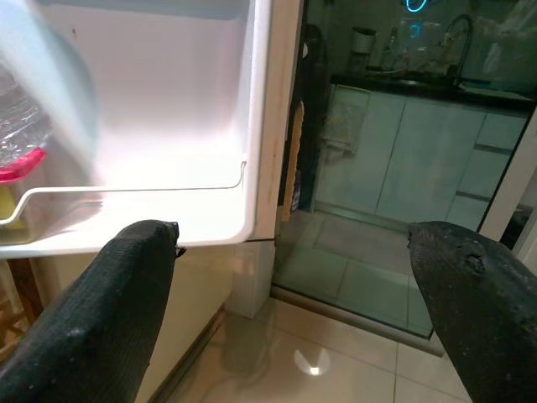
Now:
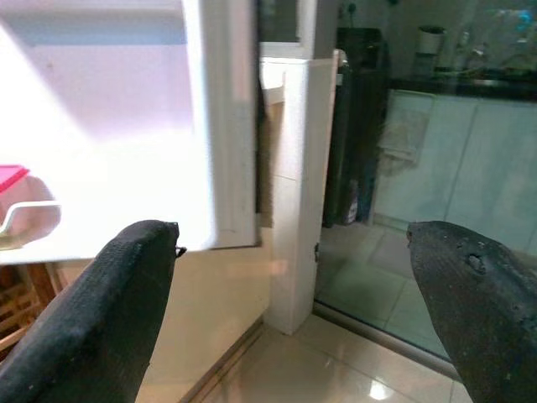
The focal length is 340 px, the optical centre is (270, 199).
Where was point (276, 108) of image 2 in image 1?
hidden
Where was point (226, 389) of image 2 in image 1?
[195, 377]
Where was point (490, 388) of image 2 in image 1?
on the gripper
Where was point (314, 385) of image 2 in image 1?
[279, 362]
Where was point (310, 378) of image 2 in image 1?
[274, 356]
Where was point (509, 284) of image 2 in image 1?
on the gripper
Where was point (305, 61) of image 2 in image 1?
hidden
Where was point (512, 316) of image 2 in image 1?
on the gripper
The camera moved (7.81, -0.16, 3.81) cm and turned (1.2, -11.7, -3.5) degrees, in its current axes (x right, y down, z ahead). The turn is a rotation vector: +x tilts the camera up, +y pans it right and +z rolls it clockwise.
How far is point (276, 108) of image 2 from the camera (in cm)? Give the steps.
Match in image 1: hidden, so can't triangulate
Depth by eye ≈ 79.7 cm
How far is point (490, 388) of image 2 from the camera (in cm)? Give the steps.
Match in image 1: it moves with the camera, so can't triangulate
Depth by eye ≈ 6.8 cm
